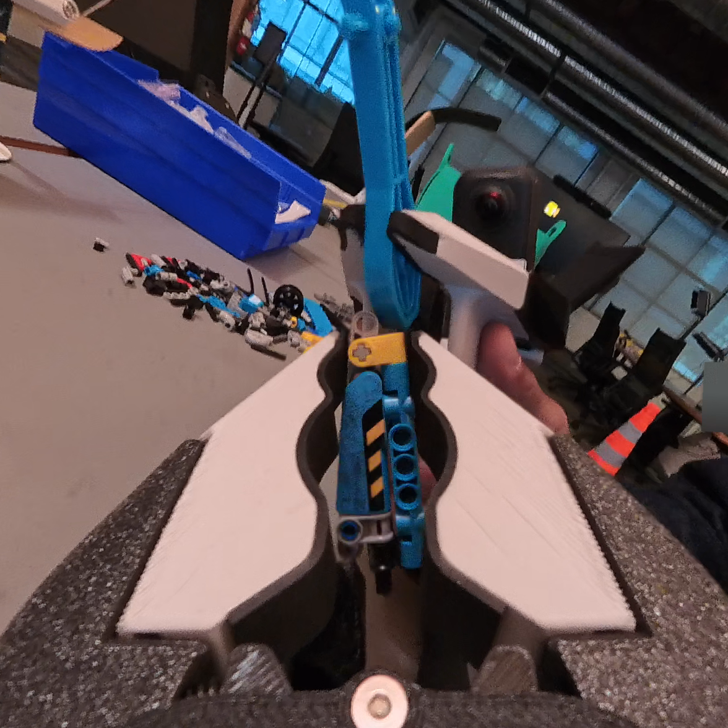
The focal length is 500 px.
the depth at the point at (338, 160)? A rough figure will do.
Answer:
352 cm
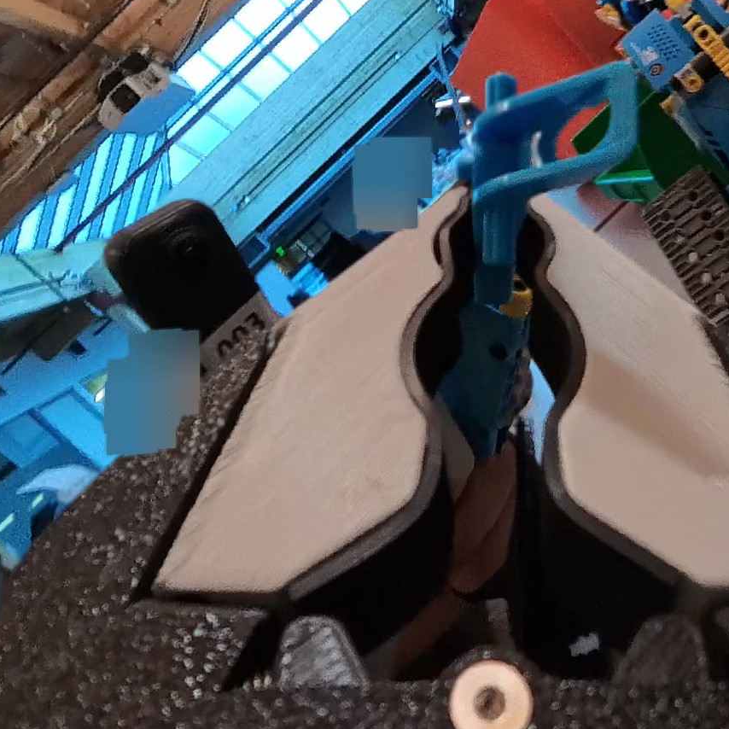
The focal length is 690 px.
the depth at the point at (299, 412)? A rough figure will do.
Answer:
9 cm
